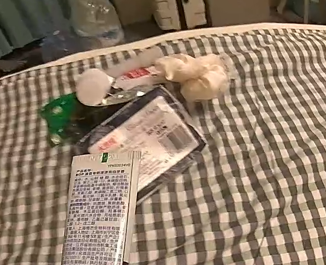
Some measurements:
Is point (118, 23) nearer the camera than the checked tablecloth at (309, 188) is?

No

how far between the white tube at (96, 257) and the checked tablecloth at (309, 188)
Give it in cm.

Somewhere around 24.7 cm.

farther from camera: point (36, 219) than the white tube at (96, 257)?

Yes

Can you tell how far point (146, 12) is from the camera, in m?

It's roughly 1.889 m from the lens.

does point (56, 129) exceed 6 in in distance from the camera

Yes

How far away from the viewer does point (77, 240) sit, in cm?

I'd say 11.4 cm.

